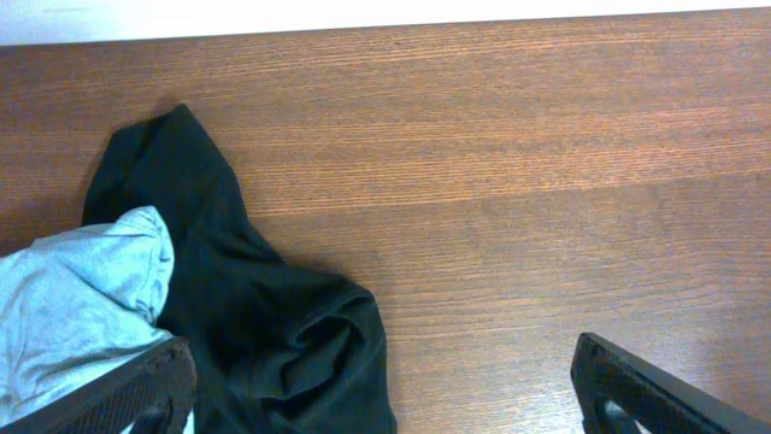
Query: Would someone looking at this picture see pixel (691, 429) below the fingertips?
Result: yes
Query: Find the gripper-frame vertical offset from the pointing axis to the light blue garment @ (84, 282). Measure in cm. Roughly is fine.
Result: 7 down
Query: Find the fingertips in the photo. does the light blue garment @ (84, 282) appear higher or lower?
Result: higher
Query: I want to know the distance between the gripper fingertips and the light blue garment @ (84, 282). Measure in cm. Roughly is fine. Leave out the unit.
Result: 24
